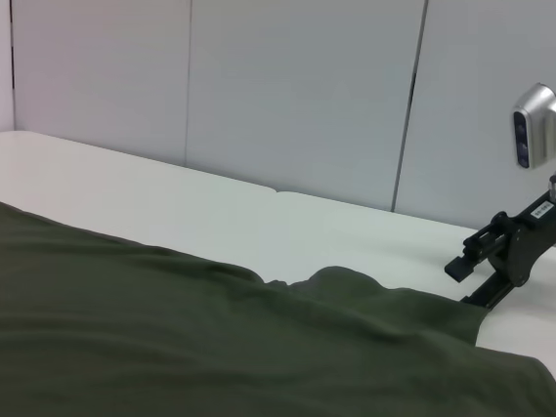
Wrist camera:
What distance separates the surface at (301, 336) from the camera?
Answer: 0.513 meters
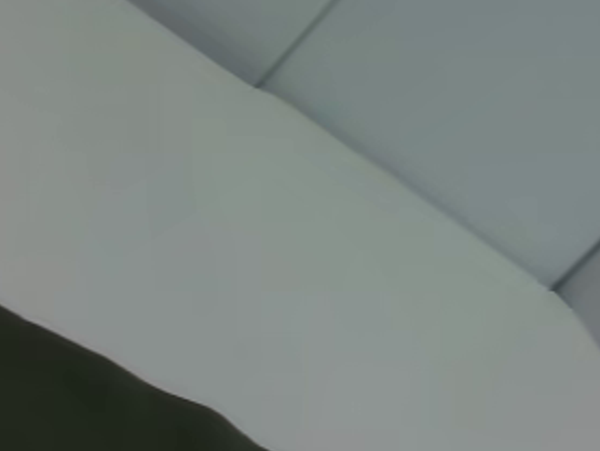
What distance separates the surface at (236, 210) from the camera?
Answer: 0.752 meters
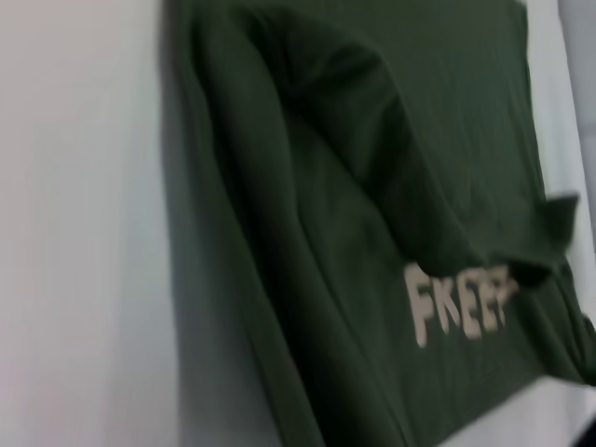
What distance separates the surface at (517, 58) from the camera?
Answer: 0.607 meters
